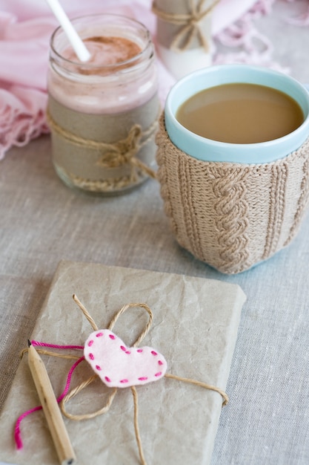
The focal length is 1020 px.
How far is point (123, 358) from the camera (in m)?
0.57
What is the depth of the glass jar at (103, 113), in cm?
68.0
